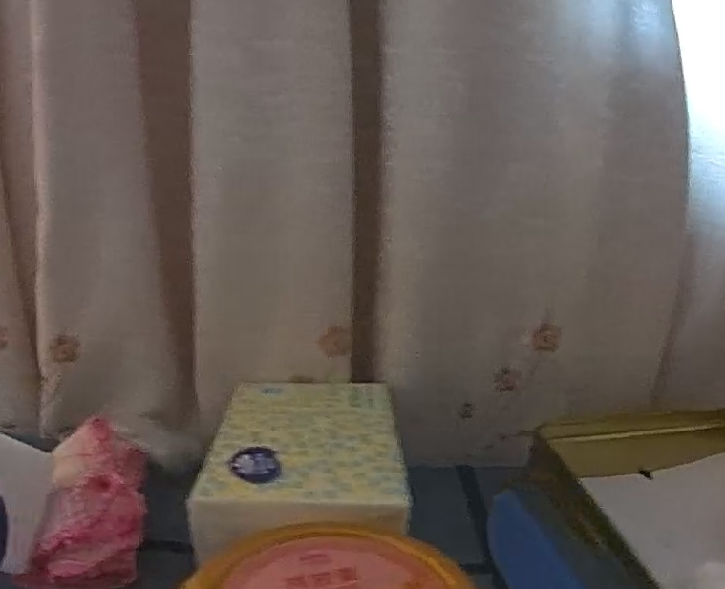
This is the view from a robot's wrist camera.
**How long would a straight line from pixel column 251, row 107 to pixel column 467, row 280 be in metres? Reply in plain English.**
The distance separating pixel column 251, row 107 and pixel column 467, row 280 is roughly 0.152 metres.

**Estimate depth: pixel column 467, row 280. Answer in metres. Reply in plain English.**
By my estimate, pixel column 467, row 280 is 0.333 metres from the camera.

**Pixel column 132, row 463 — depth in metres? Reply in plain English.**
From where the picture was taken, pixel column 132, row 463 is about 0.271 metres away.

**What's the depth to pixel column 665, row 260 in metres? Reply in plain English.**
The range from the camera to pixel column 665, row 260 is 0.327 metres.

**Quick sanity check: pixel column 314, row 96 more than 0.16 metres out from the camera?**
Yes

